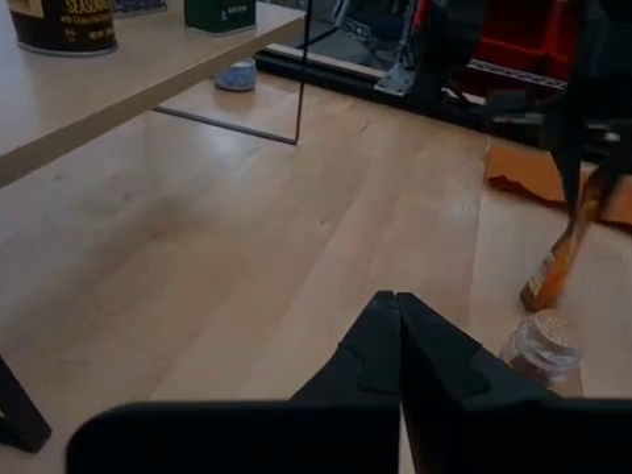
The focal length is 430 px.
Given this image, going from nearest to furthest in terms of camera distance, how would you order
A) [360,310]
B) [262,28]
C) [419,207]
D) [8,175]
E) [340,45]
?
[8,175] → [360,310] → [262,28] → [419,207] → [340,45]

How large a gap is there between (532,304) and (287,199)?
0.238 metres

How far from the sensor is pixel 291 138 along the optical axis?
52.6 centimetres

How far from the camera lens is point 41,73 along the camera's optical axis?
0.697ft

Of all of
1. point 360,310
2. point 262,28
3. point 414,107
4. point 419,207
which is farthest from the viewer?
point 414,107

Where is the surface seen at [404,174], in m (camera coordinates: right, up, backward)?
(0.103, 0.072, -0.485)

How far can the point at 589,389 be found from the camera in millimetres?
271

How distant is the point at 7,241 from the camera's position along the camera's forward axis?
0.330 metres

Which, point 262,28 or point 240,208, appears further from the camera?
point 240,208

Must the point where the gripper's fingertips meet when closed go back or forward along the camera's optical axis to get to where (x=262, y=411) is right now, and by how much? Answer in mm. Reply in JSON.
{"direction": "back", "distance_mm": 72}

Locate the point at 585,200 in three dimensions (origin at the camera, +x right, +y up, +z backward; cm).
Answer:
(20.5, 2.8, -30.5)

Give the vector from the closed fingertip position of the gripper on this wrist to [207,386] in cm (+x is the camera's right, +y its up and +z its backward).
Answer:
(-8.3, -6.5, -14.1)

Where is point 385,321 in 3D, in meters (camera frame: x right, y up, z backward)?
(0.014, -0.017, -0.086)

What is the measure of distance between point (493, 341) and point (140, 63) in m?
0.287

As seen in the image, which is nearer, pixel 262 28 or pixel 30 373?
pixel 30 373

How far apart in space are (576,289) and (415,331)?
34.7 centimetres

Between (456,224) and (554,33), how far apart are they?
5.835ft

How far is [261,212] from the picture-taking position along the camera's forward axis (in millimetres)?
394

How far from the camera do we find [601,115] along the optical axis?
0.301 meters

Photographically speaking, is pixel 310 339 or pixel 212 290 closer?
pixel 310 339

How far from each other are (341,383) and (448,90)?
687mm

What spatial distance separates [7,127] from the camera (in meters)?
0.170

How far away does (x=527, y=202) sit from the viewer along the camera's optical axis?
468 mm

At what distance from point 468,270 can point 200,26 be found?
0.283 m

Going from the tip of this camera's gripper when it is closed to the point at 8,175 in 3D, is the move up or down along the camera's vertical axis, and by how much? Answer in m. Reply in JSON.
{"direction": "up", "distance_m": 0.042}

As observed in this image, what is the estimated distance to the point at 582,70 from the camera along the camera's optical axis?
30.0cm

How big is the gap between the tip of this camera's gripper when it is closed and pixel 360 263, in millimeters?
244
